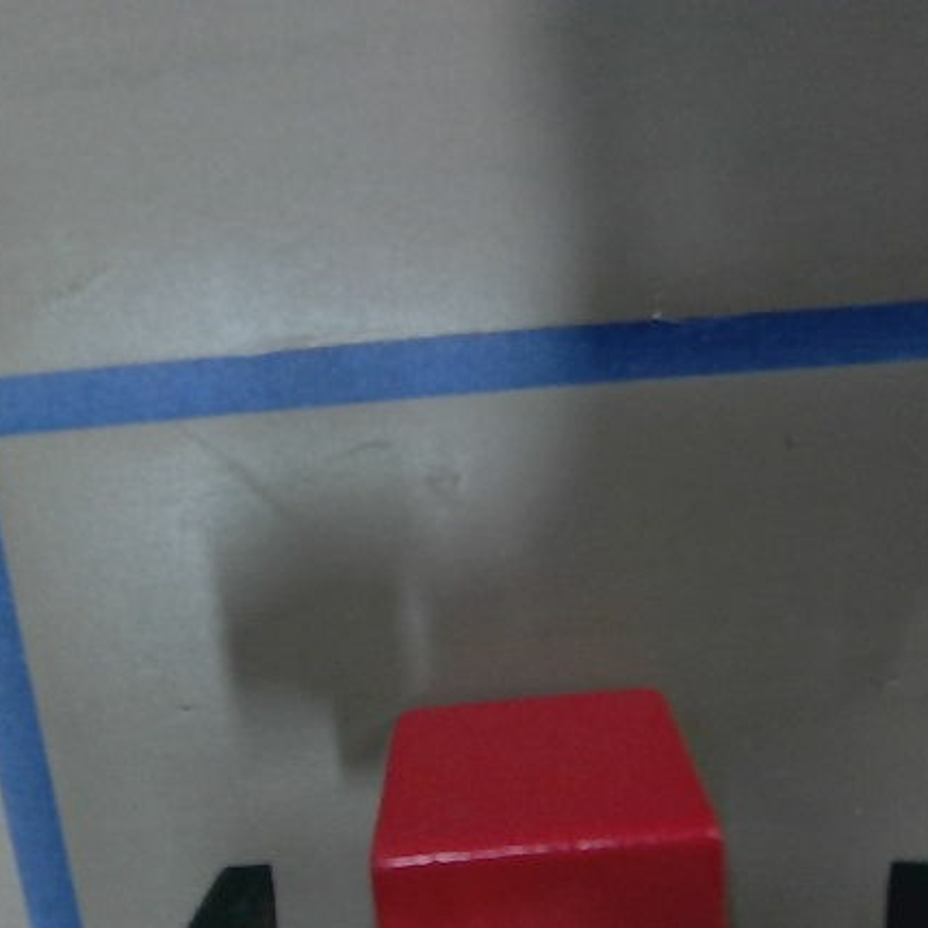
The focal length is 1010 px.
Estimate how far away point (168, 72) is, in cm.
15.7
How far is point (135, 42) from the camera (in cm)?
15.6
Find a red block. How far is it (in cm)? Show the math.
Location: (551, 887)
Endpoints: (373, 877), (722, 864)
Size in pixels = √((722 − 373)² + (877 − 864)²) = 349 px
Actual size ≈ 4.8 cm
Depth = focal length × actual size ÷ size in pixels = 1010 × 4.8 ÷ 349 = 13.9 cm
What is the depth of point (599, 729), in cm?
17.0
